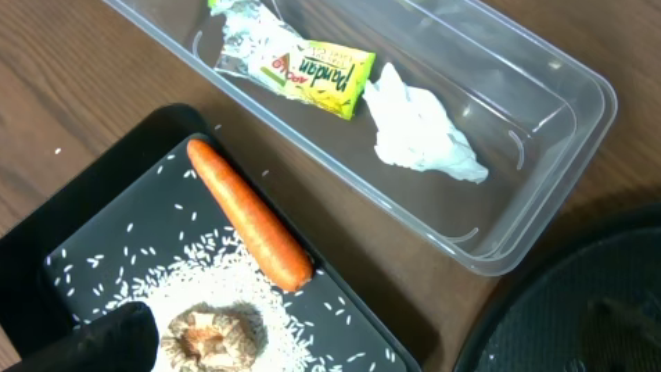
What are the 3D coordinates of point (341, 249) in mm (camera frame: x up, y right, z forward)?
(-47, 9, 339)

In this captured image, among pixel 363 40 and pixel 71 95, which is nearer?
pixel 363 40

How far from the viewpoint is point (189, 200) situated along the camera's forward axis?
1.179 ft

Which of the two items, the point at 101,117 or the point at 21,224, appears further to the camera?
the point at 101,117

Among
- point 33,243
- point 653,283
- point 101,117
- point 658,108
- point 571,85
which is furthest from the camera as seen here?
point 101,117

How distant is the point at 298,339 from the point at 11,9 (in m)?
0.40

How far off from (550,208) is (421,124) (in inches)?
4.31

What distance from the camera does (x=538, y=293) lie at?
30.6cm

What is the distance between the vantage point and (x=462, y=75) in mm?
348

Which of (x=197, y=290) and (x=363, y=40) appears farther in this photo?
(x=363, y=40)

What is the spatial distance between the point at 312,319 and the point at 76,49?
315 mm

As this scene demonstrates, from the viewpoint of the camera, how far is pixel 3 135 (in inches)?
15.91

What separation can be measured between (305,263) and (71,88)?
0.26 m

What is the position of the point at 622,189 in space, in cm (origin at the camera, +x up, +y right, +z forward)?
(-0.3, 21.7, 31.6)

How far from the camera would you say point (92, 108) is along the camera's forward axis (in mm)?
396

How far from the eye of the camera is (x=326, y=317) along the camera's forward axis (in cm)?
32.4

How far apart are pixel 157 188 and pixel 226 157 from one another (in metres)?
0.06

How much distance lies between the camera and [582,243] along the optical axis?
0.31 metres

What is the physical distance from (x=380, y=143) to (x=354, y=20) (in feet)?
0.40

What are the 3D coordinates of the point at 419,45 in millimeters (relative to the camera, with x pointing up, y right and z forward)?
(115, 73, 358)

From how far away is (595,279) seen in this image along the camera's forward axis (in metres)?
0.30

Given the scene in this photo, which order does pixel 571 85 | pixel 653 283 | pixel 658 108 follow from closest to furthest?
1. pixel 571 85
2. pixel 653 283
3. pixel 658 108

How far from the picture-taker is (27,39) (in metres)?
0.42
